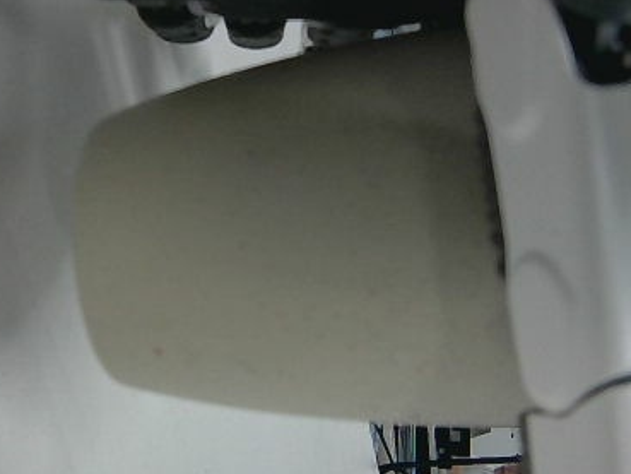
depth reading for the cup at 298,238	0.109 metres
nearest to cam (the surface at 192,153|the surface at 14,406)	The surface at 192,153
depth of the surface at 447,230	0.105 metres
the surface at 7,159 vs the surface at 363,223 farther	The surface at 7,159
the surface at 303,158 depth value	0.110 metres
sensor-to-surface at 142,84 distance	0.234 metres
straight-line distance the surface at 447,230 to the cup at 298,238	0.020 metres
